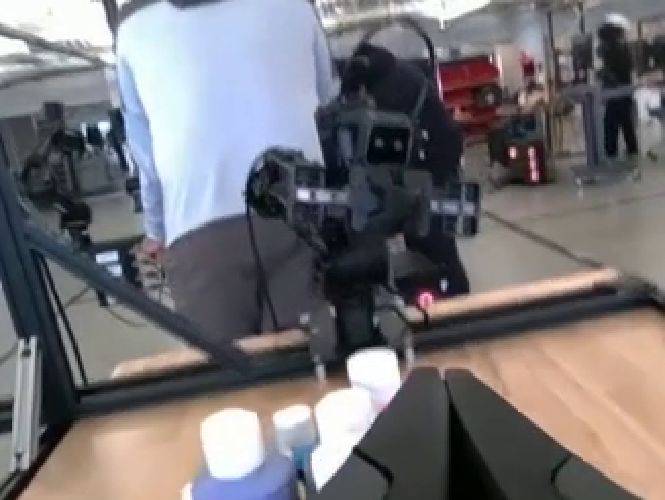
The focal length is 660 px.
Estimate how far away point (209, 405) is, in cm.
75.6
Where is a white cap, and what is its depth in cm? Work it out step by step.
Pixel: (231, 429)
Endpoints: (228, 409), (237, 477)
Apparent span = √((237 − 228)² + (477 − 409)²) = 69 px
Physical span ≈ 3.2 cm
Distance from the camera = focal length × physical span ÷ apparent span = 660 × 3.2 ÷ 69 = 30.6 cm
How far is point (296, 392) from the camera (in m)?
0.75
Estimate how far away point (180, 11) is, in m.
1.52
